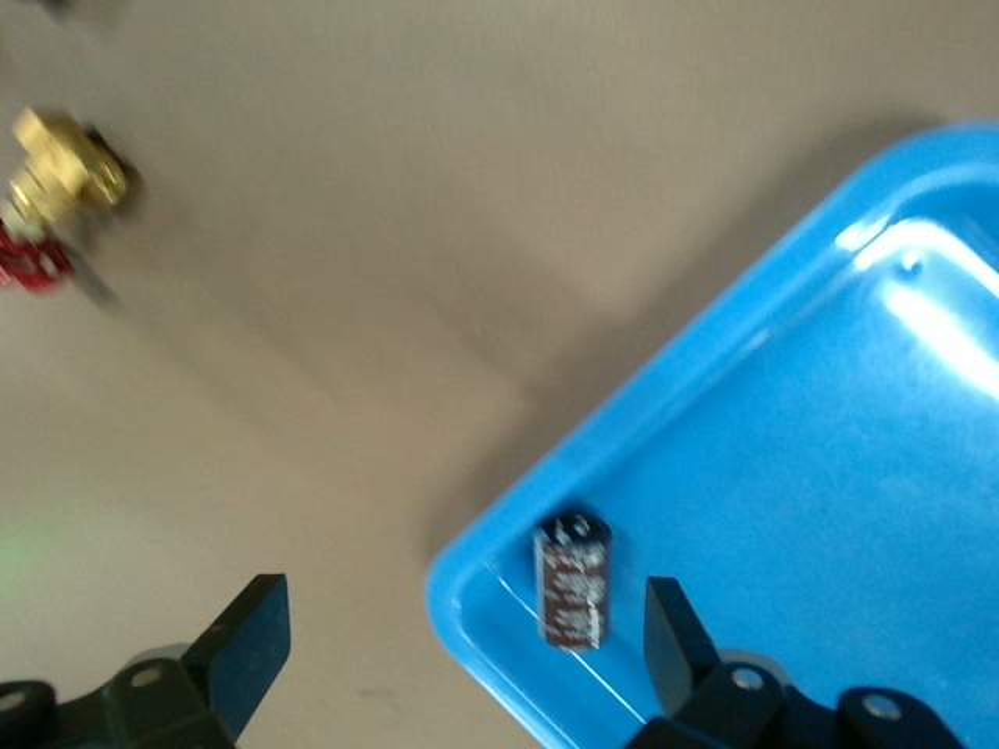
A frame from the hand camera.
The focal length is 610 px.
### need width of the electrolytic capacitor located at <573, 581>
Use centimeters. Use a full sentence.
The span of the electrolytic capacitor located at <573, 581> from edge to edge is 2.7 cm.

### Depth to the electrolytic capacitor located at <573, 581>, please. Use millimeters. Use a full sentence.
Looking through the camera, the electrolytic capacitor located at <573, 581> is about 227 mm away.

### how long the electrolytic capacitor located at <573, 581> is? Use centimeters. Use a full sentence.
The object referred to as the electrolytic capacitor located at <573, 581> is roughly 5.3 cm long.

